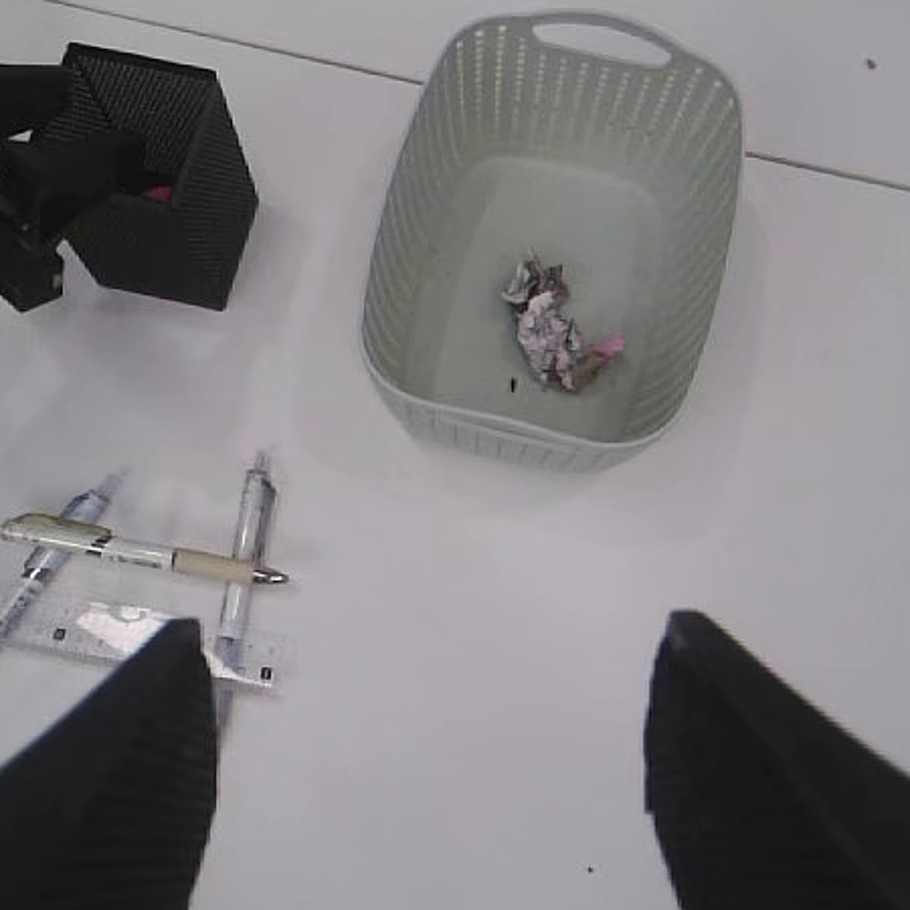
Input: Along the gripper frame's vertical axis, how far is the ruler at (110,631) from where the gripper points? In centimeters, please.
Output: 21.1 centimeters down
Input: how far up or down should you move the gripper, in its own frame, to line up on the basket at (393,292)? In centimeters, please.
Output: 6.4 centimeters down
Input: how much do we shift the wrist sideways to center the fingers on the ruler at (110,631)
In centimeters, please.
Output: 14.7 centimeters to the left
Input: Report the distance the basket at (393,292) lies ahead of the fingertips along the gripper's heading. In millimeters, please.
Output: 374 millimeters
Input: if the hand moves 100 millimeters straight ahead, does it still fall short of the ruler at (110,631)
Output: yep
